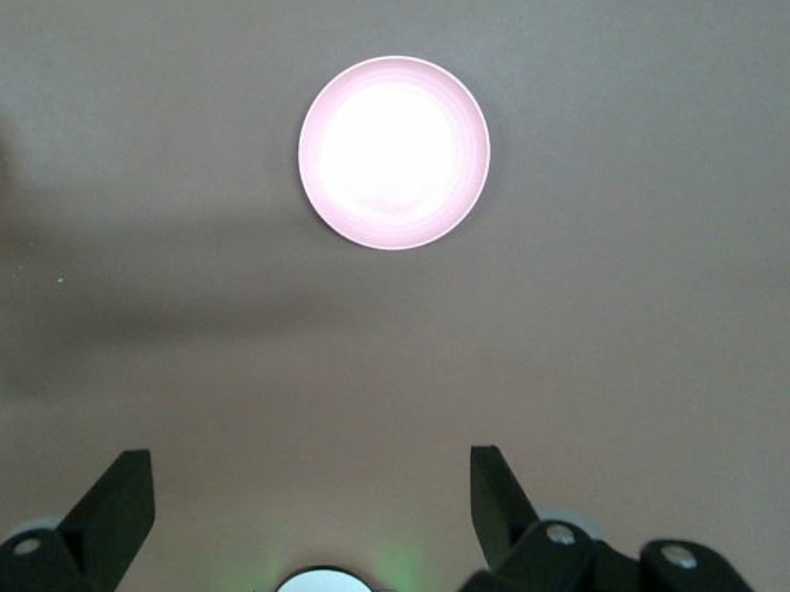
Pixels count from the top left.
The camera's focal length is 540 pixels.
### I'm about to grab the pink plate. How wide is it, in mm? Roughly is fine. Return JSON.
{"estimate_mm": 195}

